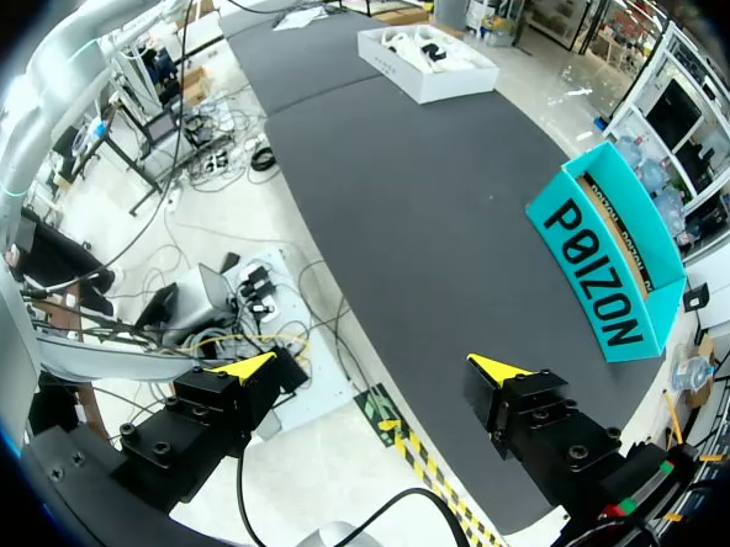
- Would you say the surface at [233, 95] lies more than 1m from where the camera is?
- yes
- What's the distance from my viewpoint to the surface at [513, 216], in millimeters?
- around 467mm
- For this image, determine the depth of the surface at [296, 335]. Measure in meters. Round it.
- around 1.07m
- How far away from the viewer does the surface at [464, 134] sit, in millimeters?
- around 537mm
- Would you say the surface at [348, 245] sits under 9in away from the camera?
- no
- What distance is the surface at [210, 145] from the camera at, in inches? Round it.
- around 61in
